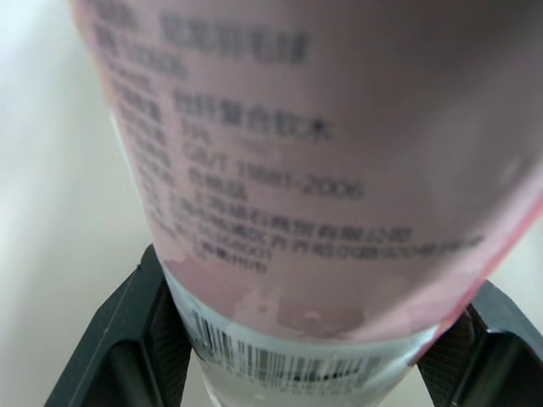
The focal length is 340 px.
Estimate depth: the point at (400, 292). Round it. It's 5cm away.
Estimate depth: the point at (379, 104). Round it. It's 4cm away.
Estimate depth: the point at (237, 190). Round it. It's 4cm away.
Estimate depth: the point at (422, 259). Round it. It's 5cm away.
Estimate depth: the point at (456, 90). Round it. It's 4cm away.
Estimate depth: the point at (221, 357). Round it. It's 6cm away.
